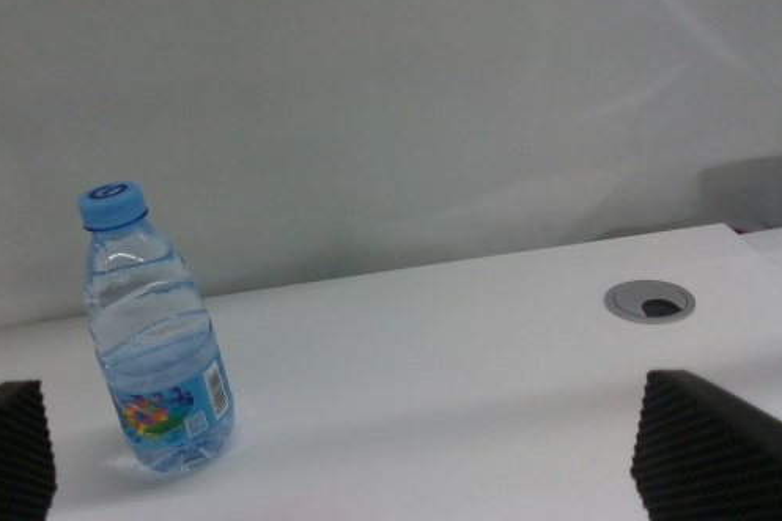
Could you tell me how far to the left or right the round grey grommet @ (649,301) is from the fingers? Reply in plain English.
The sideways correction needed to align the end effector with the round grey grommet @ (649,301) is 219 millimetres right.
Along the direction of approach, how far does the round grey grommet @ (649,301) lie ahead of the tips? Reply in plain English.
The axial distance from the jaws to the round grey grommet @ (649,301) is 348 millimetres.
